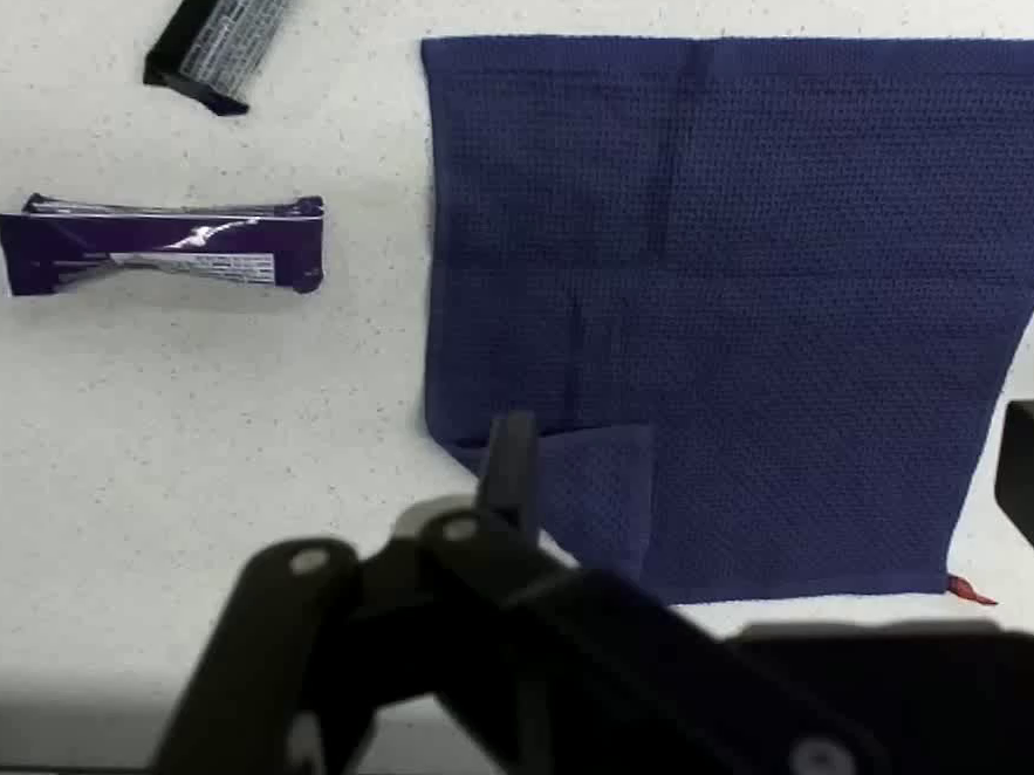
With pixel x increasing to the right, is the purple wrapped bar's x-coordinate minus the image centre's x positive or negative? Answer in JSON. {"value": "negative"}
If the purple wrapped bar gets towed away from the middle of the image, which side goes last, left or right? Answer in JSON. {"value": "right"}
